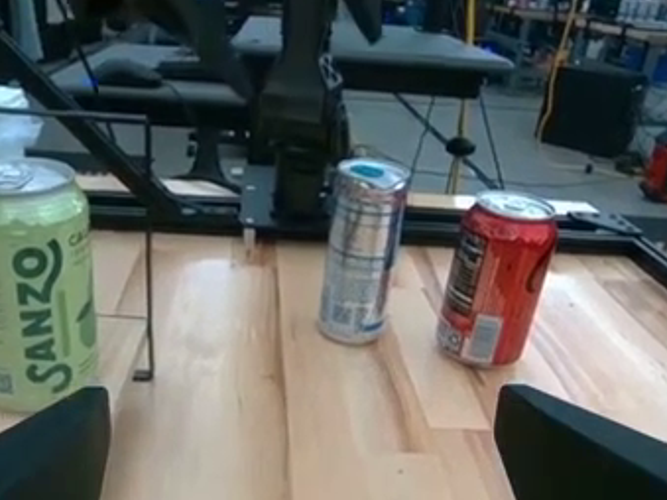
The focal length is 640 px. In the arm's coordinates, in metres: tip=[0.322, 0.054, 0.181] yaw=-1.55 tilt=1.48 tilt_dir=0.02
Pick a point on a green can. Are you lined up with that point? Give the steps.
Green can: pixel (24, 284)
Spot straight below the gripper: below the image
Error right in the image ~ -0.114 m
Error up in the image ~ 0.183 m
Image right, in the arm's axes = (cos(yaw), sin(yaw)) = (cos(-1.55), sin(-1.55)) = (0.021, -1.000)
Image up, in the arm's axes = (-sin(yaw), cos(yaw)) = (1.000, 0.021)
Move = error right * image right + error up * image up = -0.114 * (0.021, -1.000) + 0.183 * (1.000, 0.021) = (0.181, 0.118) m
Target = tip + move = (0.322, 0.054) + (0.181, 0.118) = (0.503, 0.172) m
Length of the move = sqrt(0.181**2 + 0.118**2) = 0.216 m
Lined up (within 0.02 m)? 0.216 >= 0.02, so no
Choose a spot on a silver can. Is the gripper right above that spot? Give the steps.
Silver can: pixel (364, 252)
Spot straight below the gripper: below the image
Error right in the image ~ 0.078 m
Error up in the image ~ 0.346 m
Image right, in the arm's axes = (cos(yaw), sin(yaw)) = (cos(-1.55), sin(-1.55)) = (0.021, -1.000)
Image up, in the arm's axes = (-sin(yaw), cos(yaw)) = (1.000, 0.021)
Move = error right * image right + error up * image up = 0.078 * (0.021, -1.000) + 0.346 * (1.000, 0.021) = (0.348, -0.071) m
Target = tip + move = (0.322, 0.054) + (0.348, -0.071) = (0.670, -0.017) m
Length of the move = sqrt(0.348**2 + (-0.071)**2) = 0.355 m
Lined up (within 0.02 m)? 0.355 >= 0.02, so no
